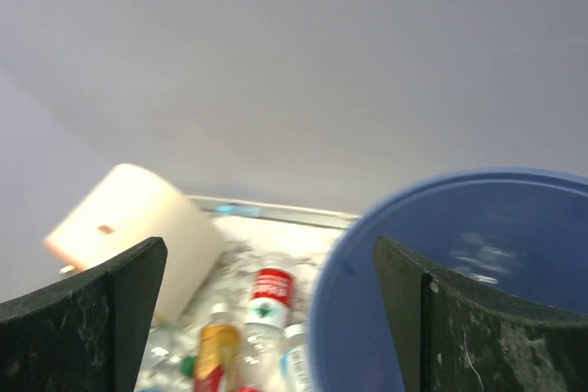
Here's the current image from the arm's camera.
In order to align with the blue bin at <551, 214>, should the arm translate left or right? Answer: right
How far in front of the tool tip does the white-capped bottle at <294, 359> sit along the tool axis, ignoring sideways offset? Answer: about 5.2 cm
Is the white-capped bottle at <294, 359> located on the left relative to the gripper in this image? True or false? Answer: false
